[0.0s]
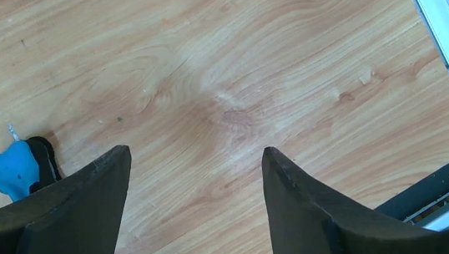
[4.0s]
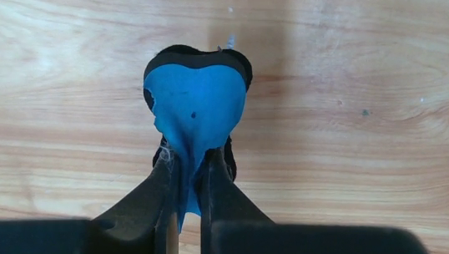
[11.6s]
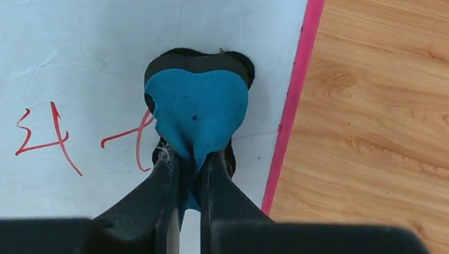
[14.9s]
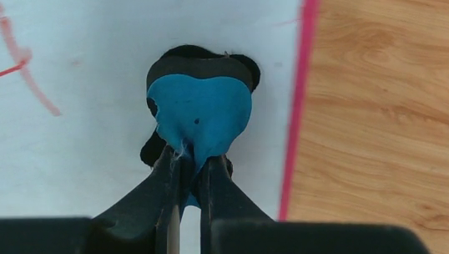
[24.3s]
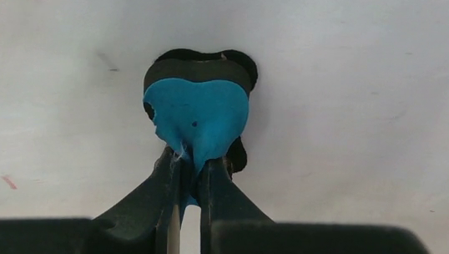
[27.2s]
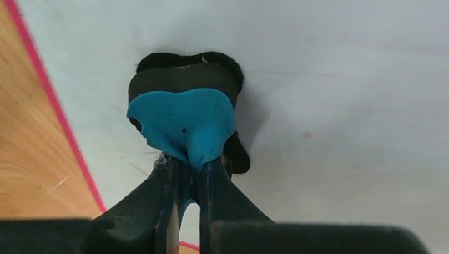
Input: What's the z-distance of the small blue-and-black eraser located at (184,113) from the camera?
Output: 117 millimeters
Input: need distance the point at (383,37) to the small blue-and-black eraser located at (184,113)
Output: 63 millimeters
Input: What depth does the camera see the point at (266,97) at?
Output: 126 millimeters
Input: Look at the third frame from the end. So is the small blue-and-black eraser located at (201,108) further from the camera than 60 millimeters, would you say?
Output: yes
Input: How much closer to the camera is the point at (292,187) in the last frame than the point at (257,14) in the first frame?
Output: 87 millimeters
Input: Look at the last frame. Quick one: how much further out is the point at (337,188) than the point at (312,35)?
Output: 51 millimeters
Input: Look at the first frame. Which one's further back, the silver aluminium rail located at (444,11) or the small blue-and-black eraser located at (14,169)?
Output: the silver aluminium rail
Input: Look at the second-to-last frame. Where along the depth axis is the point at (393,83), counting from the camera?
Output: 142 millimeters
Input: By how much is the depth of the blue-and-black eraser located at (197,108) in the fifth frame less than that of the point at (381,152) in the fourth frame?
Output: 182 millimeters
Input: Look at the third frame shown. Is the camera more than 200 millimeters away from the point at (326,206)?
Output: yes
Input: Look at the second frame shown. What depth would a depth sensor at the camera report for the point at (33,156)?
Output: 211 millimeters
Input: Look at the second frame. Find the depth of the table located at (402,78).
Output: 168 millimeters
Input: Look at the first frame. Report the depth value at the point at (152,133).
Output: 247 millimeters
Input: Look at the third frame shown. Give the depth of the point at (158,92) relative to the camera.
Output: 121 millimeters
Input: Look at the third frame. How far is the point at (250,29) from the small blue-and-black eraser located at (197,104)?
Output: 31 millimeters
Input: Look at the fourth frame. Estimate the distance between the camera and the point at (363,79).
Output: 302 millimeters
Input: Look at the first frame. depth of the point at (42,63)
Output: 233 millimeters
